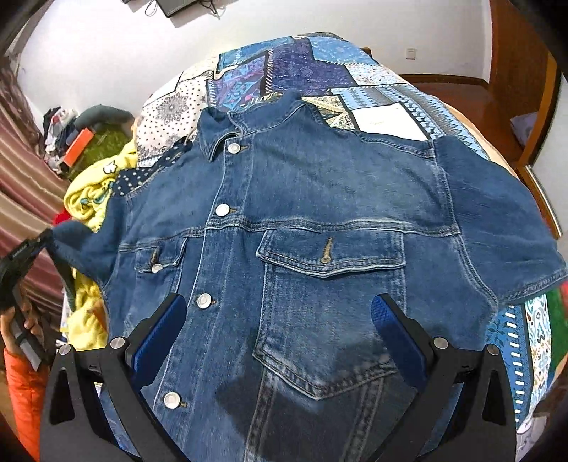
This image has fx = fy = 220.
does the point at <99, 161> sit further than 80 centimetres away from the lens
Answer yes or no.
No
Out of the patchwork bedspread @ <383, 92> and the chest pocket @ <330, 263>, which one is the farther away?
patchwork bedspread
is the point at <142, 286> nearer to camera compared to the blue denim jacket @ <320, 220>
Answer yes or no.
No
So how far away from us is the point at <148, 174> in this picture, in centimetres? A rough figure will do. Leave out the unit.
42
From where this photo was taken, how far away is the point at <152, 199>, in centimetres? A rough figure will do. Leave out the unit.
33
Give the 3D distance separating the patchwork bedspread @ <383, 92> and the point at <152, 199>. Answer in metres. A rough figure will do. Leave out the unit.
0.48
